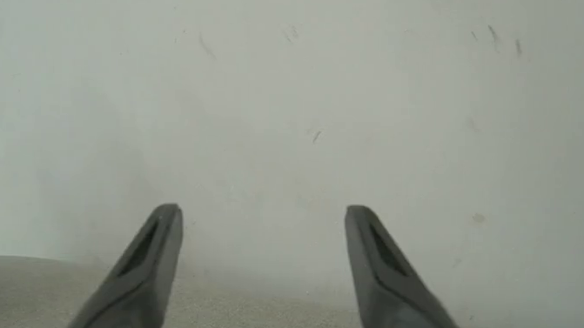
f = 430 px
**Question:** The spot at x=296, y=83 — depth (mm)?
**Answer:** 420 millimeters

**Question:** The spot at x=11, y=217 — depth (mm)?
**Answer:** 713 millimeters

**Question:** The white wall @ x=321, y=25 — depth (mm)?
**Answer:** 391 millimeters

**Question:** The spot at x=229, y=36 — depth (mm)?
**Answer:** 432 millimeters

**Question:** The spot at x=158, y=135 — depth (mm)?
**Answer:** 516 millimeters

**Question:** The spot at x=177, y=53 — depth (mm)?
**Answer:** 463 millimeters

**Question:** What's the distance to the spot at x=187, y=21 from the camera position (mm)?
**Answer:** 444 millimeters

